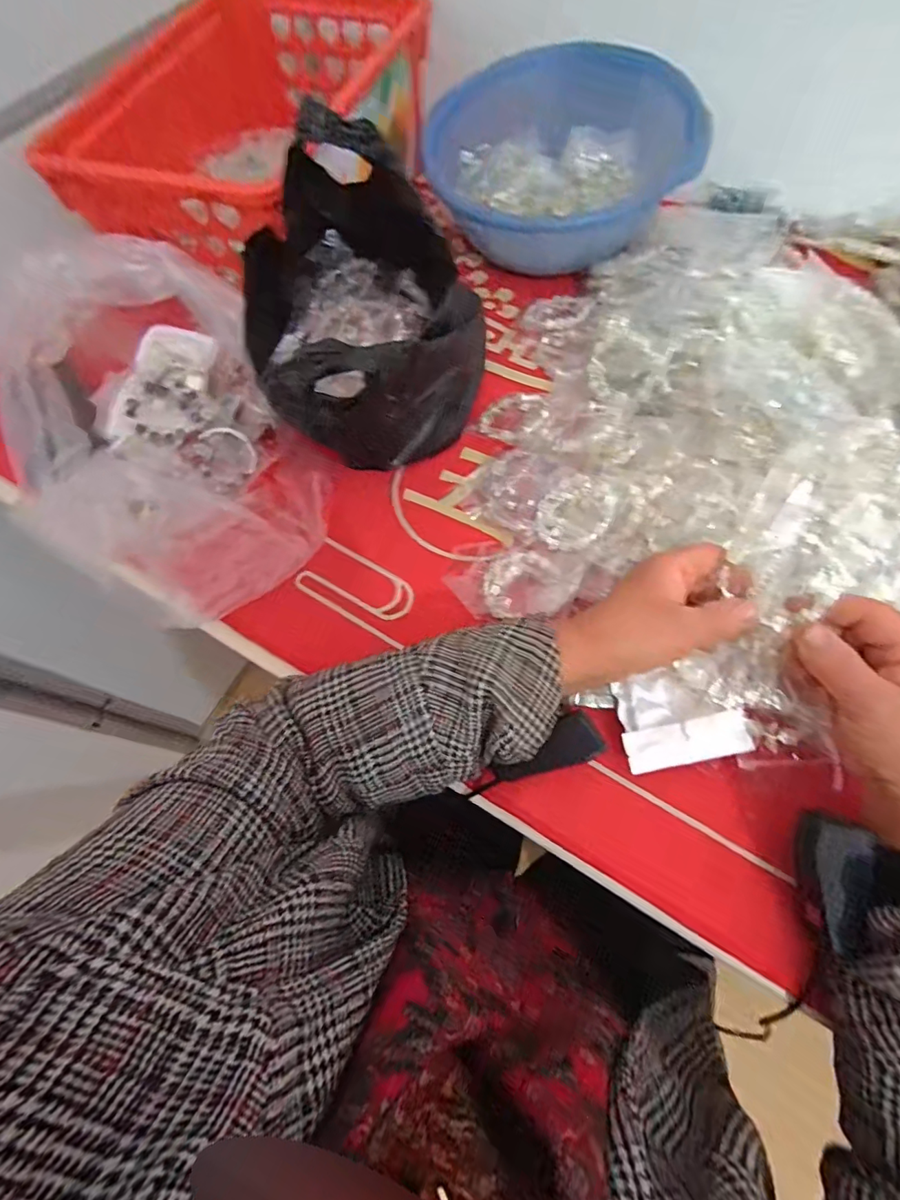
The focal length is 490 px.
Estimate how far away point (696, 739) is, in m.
0.314
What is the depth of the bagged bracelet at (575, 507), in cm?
38.1
